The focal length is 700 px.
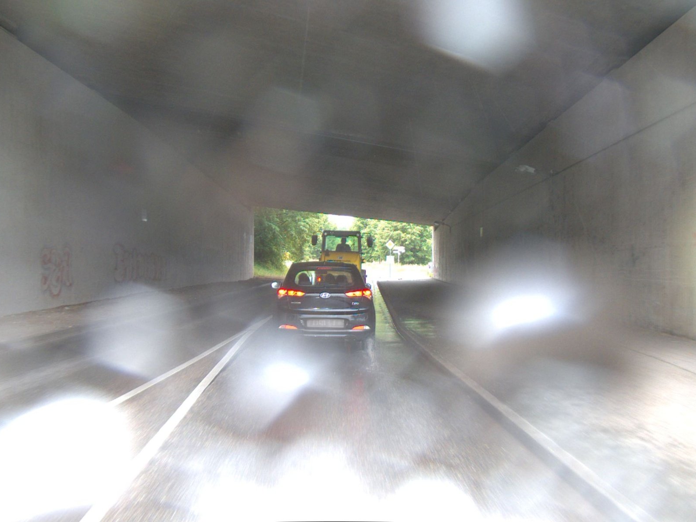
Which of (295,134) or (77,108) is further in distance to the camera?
(295,134)

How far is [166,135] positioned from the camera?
96.0 ft

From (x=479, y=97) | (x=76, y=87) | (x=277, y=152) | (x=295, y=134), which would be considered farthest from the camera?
(x=277, y=152)

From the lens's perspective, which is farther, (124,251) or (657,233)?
(124,251)

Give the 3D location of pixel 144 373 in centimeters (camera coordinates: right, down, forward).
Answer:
(-268, 141, 917)

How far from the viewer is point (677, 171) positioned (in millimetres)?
13163

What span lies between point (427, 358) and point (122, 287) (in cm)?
1539

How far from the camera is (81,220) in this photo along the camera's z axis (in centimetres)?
2017

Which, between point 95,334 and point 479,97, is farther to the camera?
point 479,97

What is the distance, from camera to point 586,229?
1855 centimetres

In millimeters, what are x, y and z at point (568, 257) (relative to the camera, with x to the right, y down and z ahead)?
(6293, -98, 20242)

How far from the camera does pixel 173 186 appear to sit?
29755 mm

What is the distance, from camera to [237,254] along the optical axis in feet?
147

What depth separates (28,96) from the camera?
1695cm

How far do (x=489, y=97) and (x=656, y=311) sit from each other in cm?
924

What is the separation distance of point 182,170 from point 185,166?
586 mm

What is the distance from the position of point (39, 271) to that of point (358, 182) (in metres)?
24.2

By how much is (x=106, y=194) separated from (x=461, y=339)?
14.1 meters

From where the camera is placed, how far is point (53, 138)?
18.4 metres

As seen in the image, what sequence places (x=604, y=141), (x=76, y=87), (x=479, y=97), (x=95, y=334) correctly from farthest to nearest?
(x=479, y=97)
(x=76, y=87)
(x=604, y=141)
(x=95, y=334)

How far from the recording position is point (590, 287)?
59.9 ft

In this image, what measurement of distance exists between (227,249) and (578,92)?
84.9ft

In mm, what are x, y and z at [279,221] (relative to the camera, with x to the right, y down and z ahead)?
(-5622, -3116, 57407)
